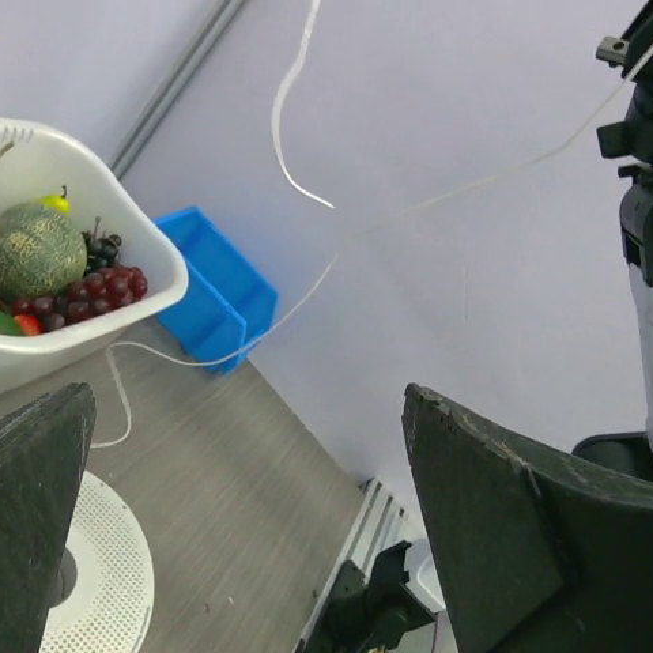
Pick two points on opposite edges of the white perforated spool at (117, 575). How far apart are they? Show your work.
True size: about 7.1 cm
Endpoints: (76, 565), (153, 584)
Size in the image = sqrt((153 - 76)^2 + (584 - 565)^2) = 79 px
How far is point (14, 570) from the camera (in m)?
0.100
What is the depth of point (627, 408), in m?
0.750
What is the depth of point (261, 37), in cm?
81.6
